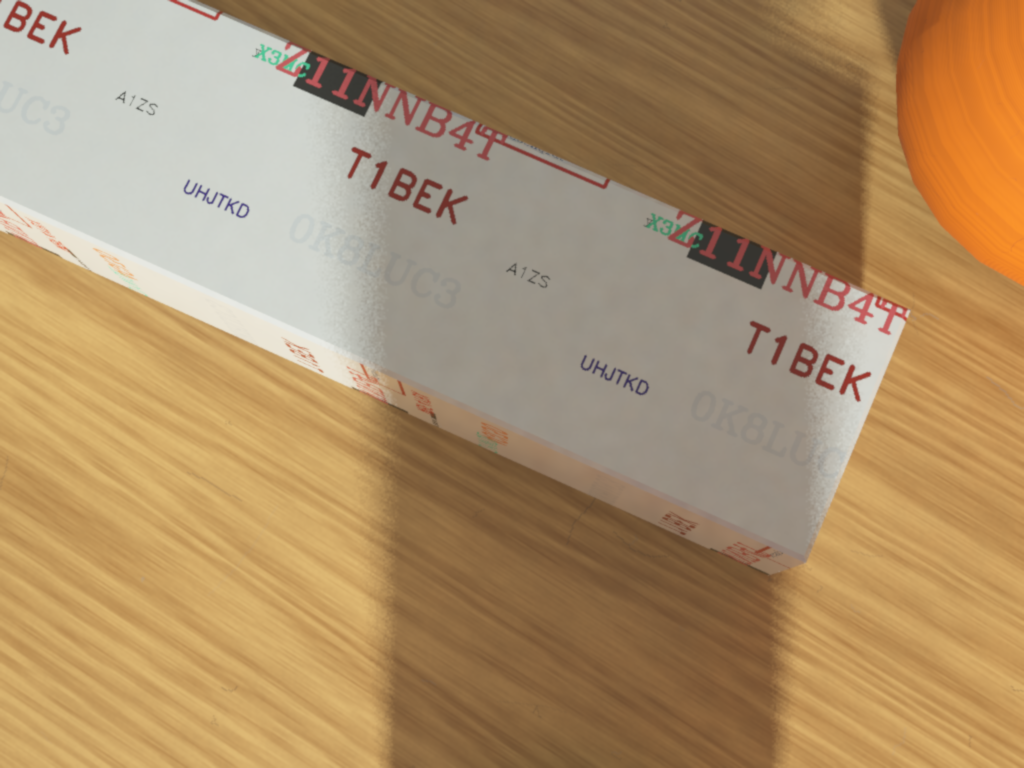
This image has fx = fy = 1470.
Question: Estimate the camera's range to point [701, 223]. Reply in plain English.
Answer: Depth: 0.235 m.

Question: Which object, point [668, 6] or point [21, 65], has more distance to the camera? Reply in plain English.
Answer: That's point [668, 6].

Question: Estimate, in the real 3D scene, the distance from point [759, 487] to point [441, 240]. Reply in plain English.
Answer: 0.063 m

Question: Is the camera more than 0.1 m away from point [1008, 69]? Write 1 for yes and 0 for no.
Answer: 1

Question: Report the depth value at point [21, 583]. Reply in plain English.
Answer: I'd estimate 0.258 m.

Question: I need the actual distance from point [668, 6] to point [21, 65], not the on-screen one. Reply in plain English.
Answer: 0.118 m or so.

